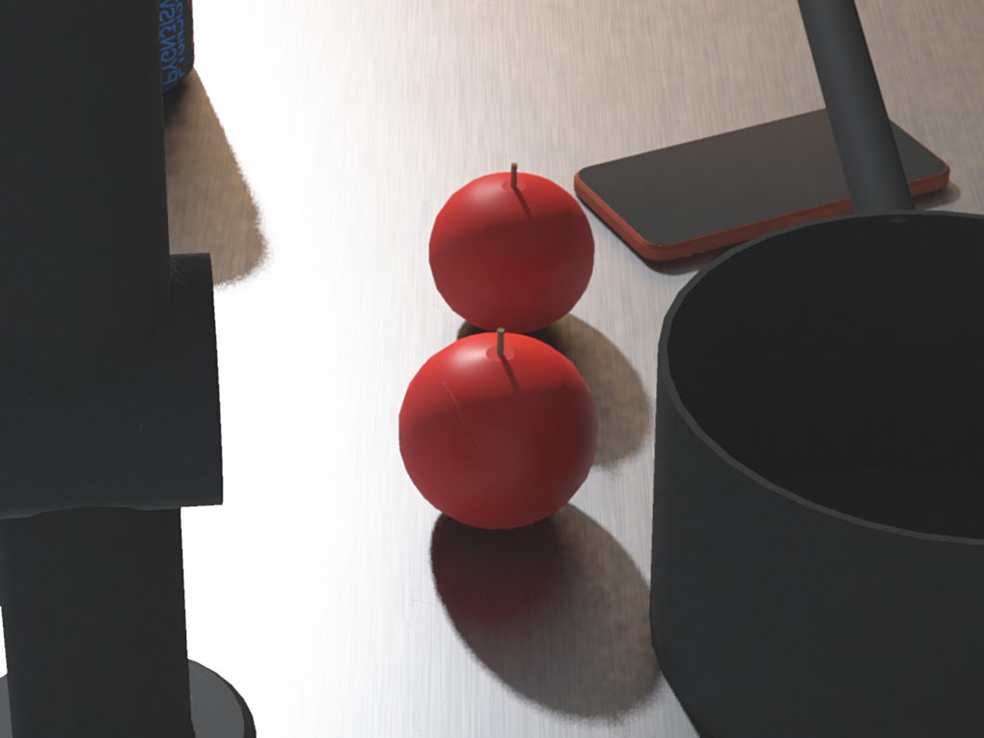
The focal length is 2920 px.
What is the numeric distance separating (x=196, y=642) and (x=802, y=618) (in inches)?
8.84

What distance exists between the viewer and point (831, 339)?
1.078m

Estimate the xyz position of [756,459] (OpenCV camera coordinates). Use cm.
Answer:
(9.9, 3.4, 109.1)

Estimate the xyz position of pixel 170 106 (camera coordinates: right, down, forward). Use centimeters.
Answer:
(-14.8, -12.1, 134.6)

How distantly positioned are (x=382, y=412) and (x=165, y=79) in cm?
27.3

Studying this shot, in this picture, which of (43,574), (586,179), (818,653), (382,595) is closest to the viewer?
(43,574)

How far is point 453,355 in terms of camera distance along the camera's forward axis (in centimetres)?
106.2

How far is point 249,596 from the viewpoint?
1.047m

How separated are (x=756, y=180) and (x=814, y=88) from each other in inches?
4.20

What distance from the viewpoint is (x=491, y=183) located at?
3.847 feet

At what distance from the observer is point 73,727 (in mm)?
894

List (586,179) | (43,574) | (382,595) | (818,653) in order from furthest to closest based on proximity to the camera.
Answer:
1. (586,179)
2. (382,595)
3. (818,653)
4. (43,574)

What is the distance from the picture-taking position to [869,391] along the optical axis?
109.4 centimetres

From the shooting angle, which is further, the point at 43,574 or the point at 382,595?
the point at 382,595

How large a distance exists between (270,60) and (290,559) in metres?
0.387

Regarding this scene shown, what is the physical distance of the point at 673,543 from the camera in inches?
38.50

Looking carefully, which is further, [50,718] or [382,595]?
[382,595]

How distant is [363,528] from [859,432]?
0.626ft

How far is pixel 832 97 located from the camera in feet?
3.642

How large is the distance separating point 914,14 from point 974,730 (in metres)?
0.583

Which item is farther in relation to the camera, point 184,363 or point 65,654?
point 65,654

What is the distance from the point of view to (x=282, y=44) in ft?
4.589

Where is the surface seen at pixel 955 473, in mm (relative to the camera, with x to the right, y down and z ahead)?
(176, 40, 1112)
